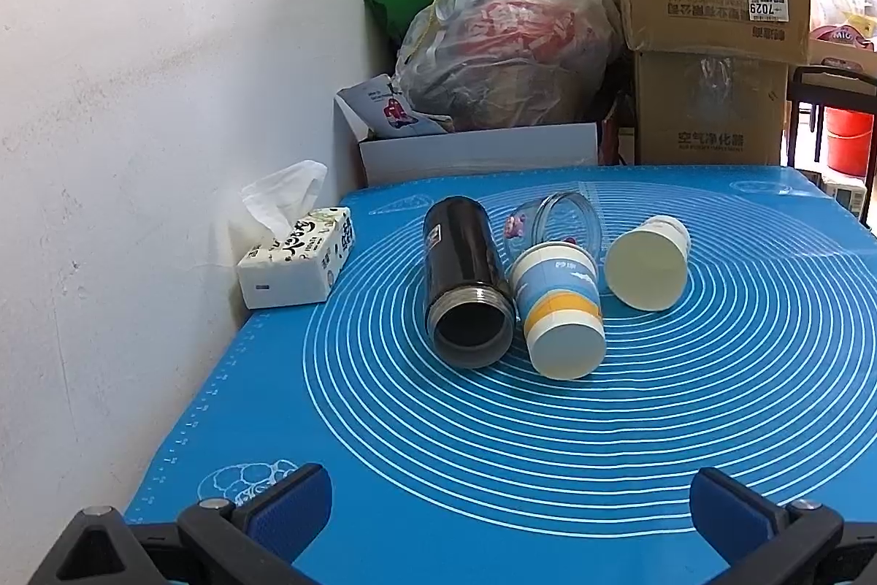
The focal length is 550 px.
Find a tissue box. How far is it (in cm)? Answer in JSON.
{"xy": [299, 270], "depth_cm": 48.6}
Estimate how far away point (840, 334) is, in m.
0.39
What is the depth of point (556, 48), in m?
0.76
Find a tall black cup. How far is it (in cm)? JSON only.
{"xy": [469, 296], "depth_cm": 37.2}
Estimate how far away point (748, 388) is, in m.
0.35
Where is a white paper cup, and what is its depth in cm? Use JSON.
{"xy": [648, 257], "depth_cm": 42.5}
